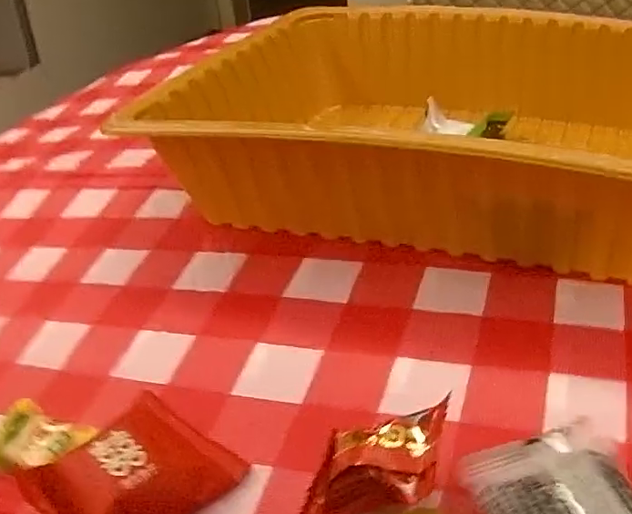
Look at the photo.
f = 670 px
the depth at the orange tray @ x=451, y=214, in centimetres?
roughly 27.1 cm
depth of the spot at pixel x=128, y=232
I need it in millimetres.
roughly 354 mm
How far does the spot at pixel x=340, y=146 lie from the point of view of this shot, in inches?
roughly 10.3 in
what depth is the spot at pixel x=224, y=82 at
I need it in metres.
roughly 0.370 m
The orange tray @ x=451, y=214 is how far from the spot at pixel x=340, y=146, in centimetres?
roughly 5.2 cm
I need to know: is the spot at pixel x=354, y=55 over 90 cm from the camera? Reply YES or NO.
NO
